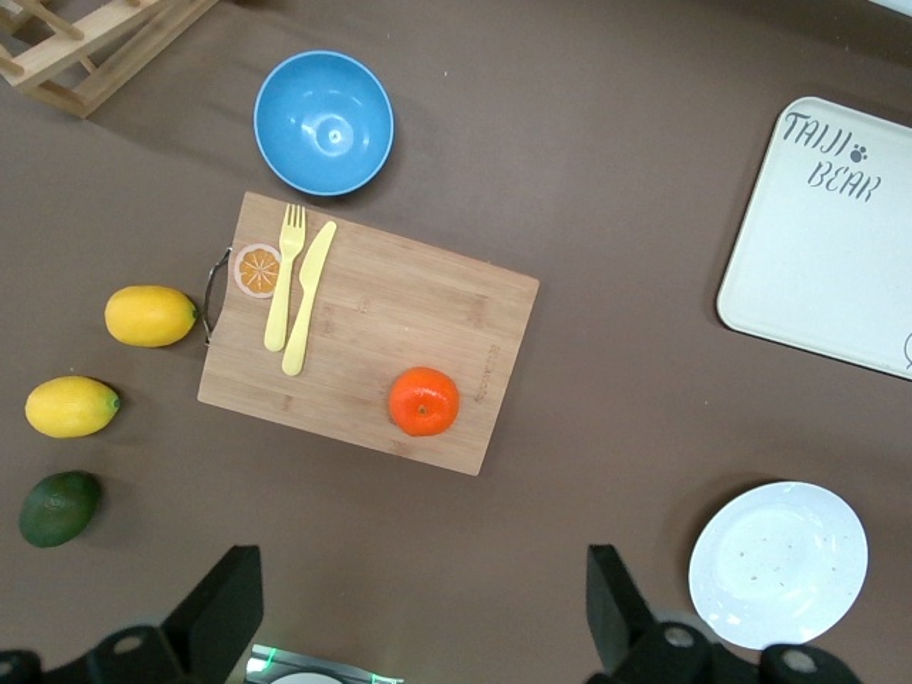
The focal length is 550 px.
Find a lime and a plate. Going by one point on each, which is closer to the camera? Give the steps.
Lime: pixel (59, 509), depth: about 57.6 cm
Plate: pixel (780, 556), depth: about 69.0 cm
Depths: 57.6 < 69.0
Closer: lime
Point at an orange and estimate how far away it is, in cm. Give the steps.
Location: (422, 395)
Edge pixels: (388, 401), (458, 401)
Size in pixels = 458 - 388 = 70 px
Real size: about 7.3 cm
Depth = focal length * real size / size in pixels = 550 * 7.3 / 70 = 57.4 cm
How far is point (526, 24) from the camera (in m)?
0.58
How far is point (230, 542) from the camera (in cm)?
64.9
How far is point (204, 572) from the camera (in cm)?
65.4
